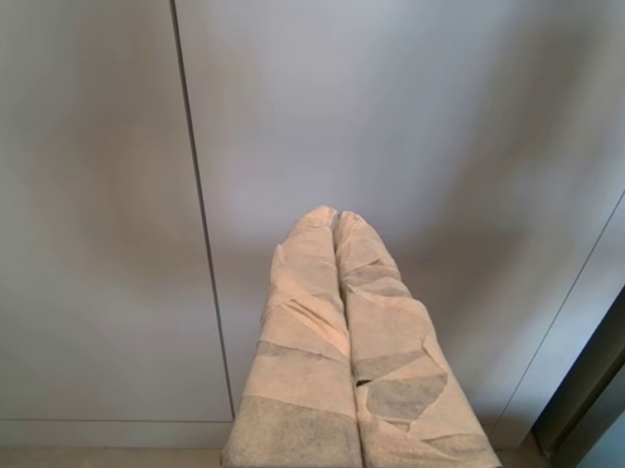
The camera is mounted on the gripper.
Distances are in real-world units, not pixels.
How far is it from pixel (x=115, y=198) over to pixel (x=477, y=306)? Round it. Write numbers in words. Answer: Forty-six centimetres.
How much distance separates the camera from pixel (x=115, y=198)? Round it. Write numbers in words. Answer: Fifty-five centimetres.
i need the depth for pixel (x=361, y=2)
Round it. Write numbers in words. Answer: Forty-four centimetres.
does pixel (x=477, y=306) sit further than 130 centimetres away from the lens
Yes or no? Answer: No.
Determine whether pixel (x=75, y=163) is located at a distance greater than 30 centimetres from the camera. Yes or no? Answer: Yes.
